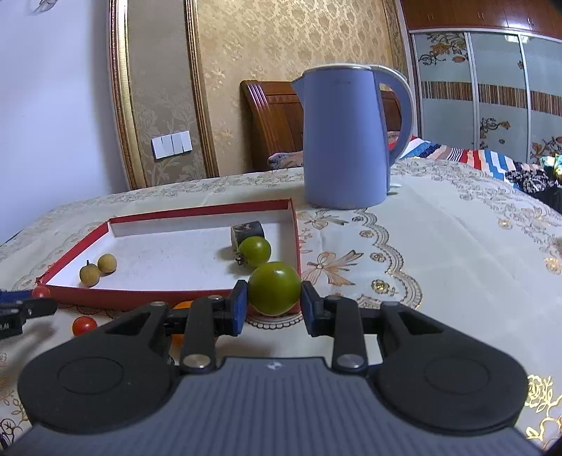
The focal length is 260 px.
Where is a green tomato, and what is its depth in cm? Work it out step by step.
Location: (274, 285)
Endpoints: (274, 261), (274, 316)
Apparent size = 316 − 261 = 55 px
True size ≈ 2.9 cm
Depth = focal length × true size / apparent size = 260 × 2.9 / 55 = 13.7 cm
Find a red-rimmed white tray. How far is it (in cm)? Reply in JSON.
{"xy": [174, 257], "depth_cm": 31.7}
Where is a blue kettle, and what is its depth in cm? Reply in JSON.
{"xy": [348, 157], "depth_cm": 38.1}
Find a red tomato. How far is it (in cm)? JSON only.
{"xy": [83, 325], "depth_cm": 18.0}
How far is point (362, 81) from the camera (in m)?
0.344
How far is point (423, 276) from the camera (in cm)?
22.6
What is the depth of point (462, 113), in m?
2.459
